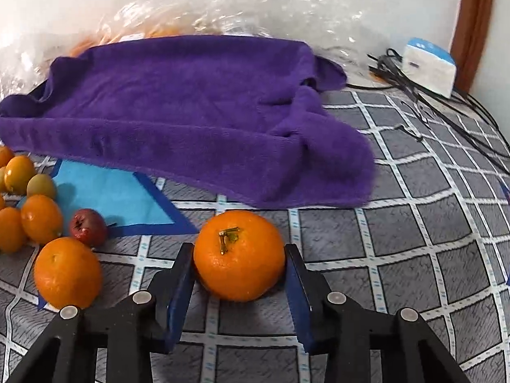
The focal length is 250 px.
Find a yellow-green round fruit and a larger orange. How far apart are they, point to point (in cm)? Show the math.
Yellow-green round fruit: pixel (41, 183), depth ≈ 13.8 cm
Larger orange: pixel (239, 259), depth ≈ 9.4 cm
Gap in the image plane ≈ 14.5 cm
Depth gap = 13.8 − 9.4 = 4.4 cm
Total distance = √(gap in the image plane² + depth gap²) = √(14.5² + 4.4²) = 15.2 cm
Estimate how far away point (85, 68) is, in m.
0.291
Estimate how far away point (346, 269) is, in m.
0.119
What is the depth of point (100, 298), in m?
0.109
